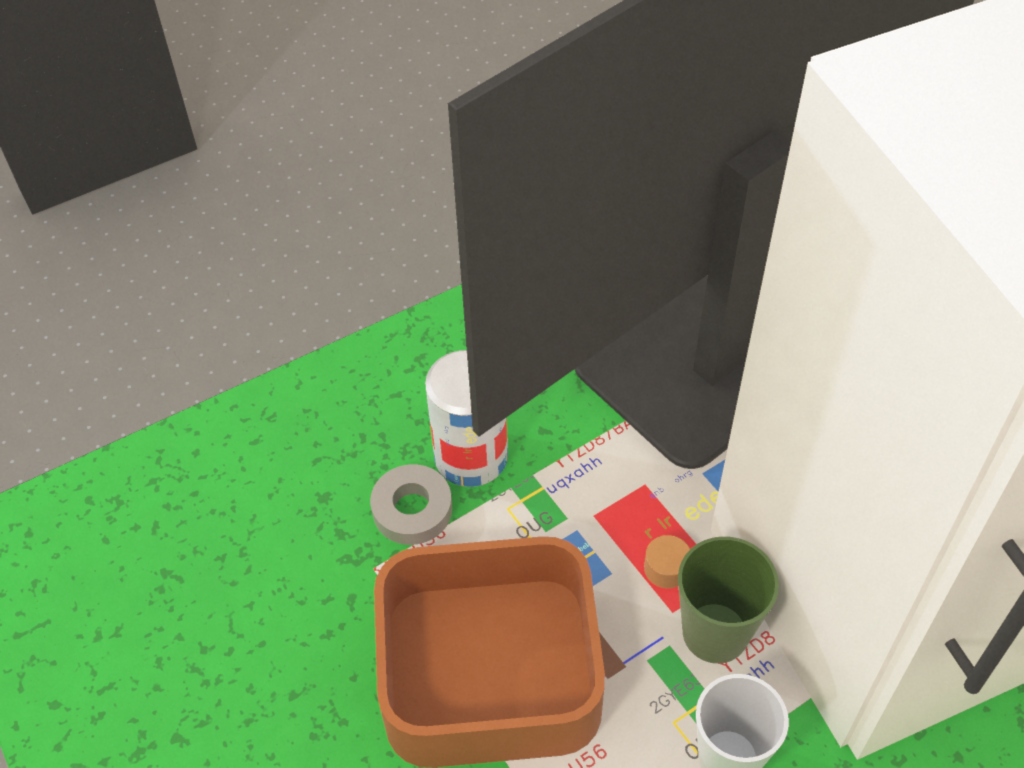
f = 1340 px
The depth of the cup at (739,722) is 1.04 m.
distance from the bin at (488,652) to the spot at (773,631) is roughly 0.23 m
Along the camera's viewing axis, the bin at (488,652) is 1.10 m out.
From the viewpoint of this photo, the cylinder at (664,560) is 1.12 m away.
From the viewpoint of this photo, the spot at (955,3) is 1.13 m away.
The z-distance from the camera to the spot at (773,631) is 1.10 m.
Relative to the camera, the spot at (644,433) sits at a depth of 1.21 m.
